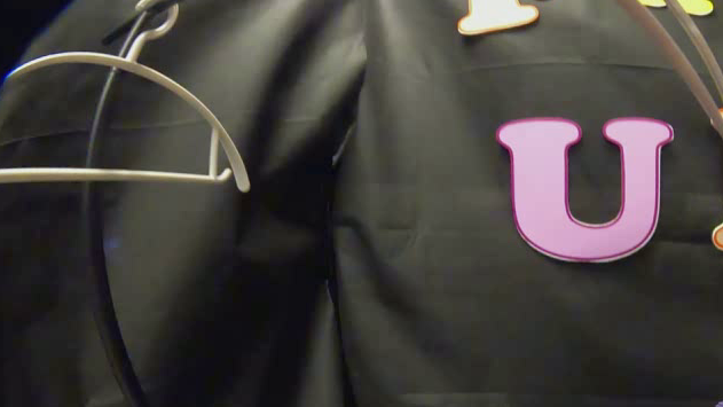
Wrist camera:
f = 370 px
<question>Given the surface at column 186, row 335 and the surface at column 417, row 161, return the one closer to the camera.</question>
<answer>surface at column 186, row 335</answer>
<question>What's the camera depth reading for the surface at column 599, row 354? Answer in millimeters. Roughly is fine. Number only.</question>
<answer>459</answer>
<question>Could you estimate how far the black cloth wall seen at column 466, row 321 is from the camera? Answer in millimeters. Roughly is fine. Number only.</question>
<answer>577</answer>
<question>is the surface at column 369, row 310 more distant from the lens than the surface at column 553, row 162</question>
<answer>Yes</answer>
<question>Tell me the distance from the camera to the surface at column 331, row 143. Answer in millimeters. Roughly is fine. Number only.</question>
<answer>695</answer>
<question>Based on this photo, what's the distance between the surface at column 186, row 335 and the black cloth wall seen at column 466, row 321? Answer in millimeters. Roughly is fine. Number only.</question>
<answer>456</answer>
